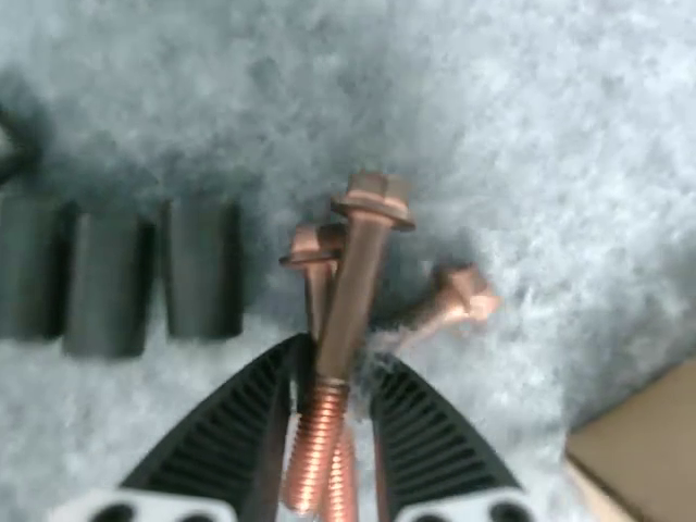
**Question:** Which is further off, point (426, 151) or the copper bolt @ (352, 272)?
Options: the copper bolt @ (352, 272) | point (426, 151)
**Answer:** point (426, 151)

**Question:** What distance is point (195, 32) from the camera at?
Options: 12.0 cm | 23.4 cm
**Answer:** 12.0 cm

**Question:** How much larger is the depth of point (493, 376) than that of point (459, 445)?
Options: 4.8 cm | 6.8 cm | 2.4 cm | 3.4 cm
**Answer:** 4.8 cm

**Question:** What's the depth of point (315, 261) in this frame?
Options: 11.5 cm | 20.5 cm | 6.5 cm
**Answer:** 11.5 cm

